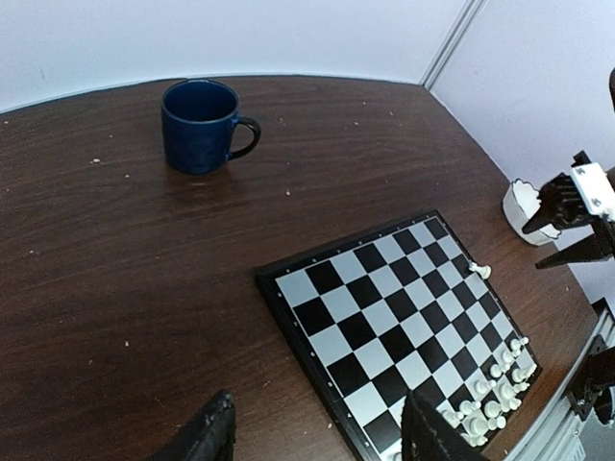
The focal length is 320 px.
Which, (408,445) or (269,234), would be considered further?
(269,234)

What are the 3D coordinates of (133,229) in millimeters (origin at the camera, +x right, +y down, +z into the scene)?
(-193, -11, 304)

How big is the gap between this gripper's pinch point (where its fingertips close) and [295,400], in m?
0.194

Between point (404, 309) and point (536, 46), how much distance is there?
662 millimetres

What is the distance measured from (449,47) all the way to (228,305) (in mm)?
808

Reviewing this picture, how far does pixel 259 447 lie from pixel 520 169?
74.4 cm

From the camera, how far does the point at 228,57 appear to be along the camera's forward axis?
510 millimetres

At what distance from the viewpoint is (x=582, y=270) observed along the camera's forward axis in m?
0.540

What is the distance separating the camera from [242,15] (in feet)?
1.482

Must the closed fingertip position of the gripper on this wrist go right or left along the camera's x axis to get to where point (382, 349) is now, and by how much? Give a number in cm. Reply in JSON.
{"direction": "right", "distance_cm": 6.4}

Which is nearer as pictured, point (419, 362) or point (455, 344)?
point (419, 362)

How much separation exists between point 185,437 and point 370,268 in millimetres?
300

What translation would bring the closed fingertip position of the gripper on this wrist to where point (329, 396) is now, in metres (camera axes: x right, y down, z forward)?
(0.010, 0.084, 0.167)

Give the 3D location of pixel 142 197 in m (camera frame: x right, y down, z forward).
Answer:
(-0.197, -0.048, 0.329)

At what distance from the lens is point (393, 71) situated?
28.15 inches

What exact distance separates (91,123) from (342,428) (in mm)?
489

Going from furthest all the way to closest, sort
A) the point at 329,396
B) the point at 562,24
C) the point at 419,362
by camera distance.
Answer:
the point at 562,24
the point at 419,362
the point at 329,396

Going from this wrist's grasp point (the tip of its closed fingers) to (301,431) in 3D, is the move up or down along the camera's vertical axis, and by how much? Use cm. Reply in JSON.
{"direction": "down", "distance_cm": 11.5}

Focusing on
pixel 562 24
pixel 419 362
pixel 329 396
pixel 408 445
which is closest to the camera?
pixel 408 445

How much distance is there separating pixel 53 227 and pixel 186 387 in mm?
226

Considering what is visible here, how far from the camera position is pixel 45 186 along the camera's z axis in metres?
0.292

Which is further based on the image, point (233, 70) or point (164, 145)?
point (233, 70)

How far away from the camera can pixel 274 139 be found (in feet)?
1.463

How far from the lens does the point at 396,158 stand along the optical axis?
0.512m

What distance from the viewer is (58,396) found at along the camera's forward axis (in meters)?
0.194

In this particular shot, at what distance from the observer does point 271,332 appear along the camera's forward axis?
0.963 ft

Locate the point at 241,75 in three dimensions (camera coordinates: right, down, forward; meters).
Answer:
(-0.142, -0.314, 0.553)
